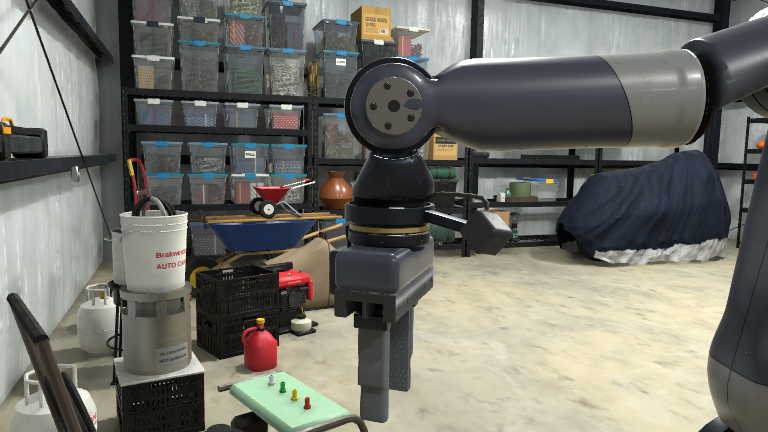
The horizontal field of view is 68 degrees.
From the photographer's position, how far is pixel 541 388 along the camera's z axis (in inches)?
131.17

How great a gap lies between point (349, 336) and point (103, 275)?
10.892 feet

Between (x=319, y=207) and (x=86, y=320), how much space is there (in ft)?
12.793

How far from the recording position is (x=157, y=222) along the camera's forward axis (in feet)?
8.492

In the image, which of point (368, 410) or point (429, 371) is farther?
point (429, 371)

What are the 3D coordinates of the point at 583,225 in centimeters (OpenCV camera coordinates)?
(244.3, 11.6, 701.9)

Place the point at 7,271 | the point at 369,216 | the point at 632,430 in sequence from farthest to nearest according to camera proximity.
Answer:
the point at 7,271 > the point at 632,430 > the point at 369,216

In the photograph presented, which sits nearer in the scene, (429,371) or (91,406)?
(91,406)

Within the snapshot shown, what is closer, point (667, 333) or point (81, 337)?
point (81, 337)

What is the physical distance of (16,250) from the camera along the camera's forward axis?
3.262m

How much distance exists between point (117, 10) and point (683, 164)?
723.2 cm

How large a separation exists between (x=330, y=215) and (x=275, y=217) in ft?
1.836

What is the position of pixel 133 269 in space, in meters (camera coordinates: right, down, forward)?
(-1.144, 0.244, 2.619)

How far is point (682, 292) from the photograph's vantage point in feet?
18.964

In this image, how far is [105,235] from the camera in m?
6.832

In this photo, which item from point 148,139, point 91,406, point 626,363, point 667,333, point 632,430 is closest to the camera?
point 91,406

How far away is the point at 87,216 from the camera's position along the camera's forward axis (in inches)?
228.14

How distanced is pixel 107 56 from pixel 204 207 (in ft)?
6.212

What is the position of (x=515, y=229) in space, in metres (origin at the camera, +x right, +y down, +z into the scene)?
(1.803, 0.185, 7.861)

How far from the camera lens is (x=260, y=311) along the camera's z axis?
12.644ft

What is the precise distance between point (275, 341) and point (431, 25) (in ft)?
18.653

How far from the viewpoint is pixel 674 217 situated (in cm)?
719.7

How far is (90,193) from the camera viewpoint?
6.029 metres
